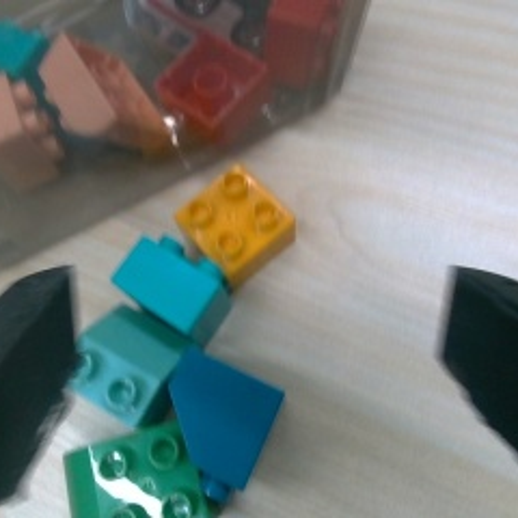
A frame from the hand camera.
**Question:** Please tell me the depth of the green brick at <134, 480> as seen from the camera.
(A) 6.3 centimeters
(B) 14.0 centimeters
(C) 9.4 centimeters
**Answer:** B

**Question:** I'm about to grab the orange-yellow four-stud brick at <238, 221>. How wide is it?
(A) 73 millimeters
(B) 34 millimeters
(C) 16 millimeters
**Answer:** B

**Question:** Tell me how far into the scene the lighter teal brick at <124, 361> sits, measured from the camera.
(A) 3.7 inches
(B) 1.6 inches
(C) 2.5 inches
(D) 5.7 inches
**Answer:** D

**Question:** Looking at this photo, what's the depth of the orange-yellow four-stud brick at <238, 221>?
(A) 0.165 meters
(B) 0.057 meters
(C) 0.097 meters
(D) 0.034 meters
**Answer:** A

